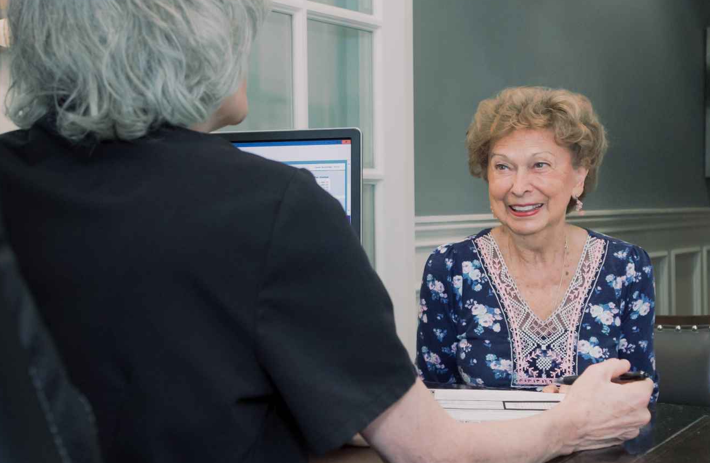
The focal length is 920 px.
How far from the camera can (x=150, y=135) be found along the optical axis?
0.82 metres

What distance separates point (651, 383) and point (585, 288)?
67 centimetres

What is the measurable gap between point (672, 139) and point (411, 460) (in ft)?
17.0

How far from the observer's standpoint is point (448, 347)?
2.11 meters

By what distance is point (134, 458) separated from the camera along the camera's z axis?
0.74 m

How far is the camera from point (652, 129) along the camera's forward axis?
17.9ft

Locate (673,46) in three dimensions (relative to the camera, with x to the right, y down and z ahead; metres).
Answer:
(1.94, -1.13, 5.74)

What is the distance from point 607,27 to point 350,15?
2673mm

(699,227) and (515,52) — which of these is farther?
(699,227)

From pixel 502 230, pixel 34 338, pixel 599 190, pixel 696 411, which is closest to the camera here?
pixel 34 338

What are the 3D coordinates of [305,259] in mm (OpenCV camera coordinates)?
(-42, 23, 775)

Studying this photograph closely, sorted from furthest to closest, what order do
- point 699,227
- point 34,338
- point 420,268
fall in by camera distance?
point 699,227 → point 420,268 → point 34,338

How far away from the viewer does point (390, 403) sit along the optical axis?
32.3 inches

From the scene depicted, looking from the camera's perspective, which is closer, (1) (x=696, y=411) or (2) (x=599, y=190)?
(1) (x=696, y=411)

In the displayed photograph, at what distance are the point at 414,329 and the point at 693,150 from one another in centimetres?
367

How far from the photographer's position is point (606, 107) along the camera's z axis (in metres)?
4.93

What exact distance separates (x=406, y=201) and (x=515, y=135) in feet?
2.45

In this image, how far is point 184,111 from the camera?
0.81m

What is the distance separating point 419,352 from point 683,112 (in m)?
4.32

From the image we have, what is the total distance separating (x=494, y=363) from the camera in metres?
1.98

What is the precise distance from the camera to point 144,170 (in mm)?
778

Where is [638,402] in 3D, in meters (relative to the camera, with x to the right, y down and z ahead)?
(0.40, 0.24, 1.32)

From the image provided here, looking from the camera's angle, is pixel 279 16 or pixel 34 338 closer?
pixel 34 338
